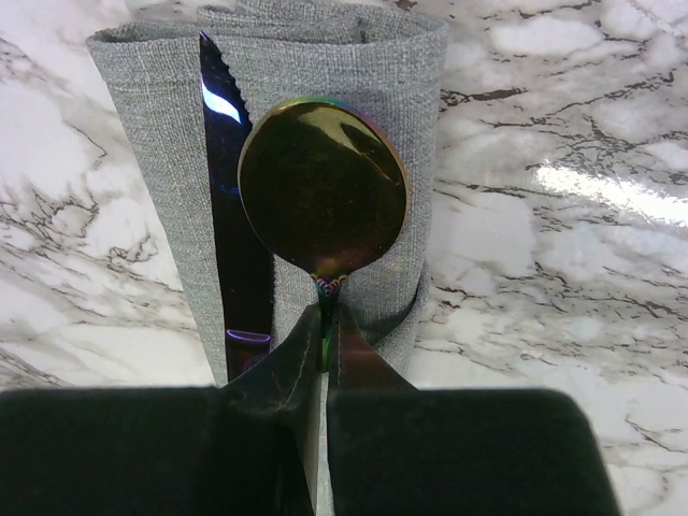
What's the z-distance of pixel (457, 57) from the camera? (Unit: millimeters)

109 mm

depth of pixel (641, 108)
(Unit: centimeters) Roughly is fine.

11 cm

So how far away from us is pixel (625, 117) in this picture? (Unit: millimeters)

107 mm

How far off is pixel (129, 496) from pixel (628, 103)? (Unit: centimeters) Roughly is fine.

13 cm

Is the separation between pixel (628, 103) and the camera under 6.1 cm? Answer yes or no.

no

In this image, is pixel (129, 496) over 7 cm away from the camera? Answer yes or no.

no

